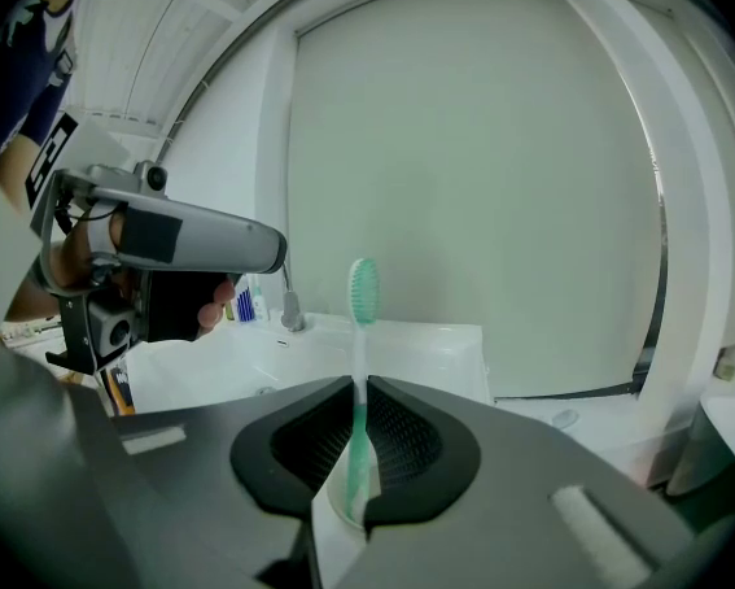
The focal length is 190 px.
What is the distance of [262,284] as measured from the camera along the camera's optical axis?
2.515 feet

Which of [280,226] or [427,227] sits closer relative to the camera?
[427,227]

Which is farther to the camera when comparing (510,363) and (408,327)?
(510,363)

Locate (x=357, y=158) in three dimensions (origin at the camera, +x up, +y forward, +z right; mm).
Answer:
(524, 664, -40)

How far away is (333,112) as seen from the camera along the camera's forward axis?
2.161 ft

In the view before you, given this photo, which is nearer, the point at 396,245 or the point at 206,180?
the point at 396,245

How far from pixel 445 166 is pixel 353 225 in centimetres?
38.9

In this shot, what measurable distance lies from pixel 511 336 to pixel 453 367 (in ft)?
1.273

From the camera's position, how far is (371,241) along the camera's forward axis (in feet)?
2.316

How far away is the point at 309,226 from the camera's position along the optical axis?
0.793 metres

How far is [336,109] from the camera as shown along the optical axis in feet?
2.142

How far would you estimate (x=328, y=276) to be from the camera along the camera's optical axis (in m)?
0.799

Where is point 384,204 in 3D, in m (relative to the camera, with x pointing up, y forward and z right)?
(0.323, 0.662, 0.061)

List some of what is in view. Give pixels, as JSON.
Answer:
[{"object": "toothbrush", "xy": [362, 330]}]

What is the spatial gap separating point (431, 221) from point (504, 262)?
0.282 metres

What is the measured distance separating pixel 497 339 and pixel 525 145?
0.670 m

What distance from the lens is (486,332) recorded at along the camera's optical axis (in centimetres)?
62.6

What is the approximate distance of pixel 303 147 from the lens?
74.0 cm
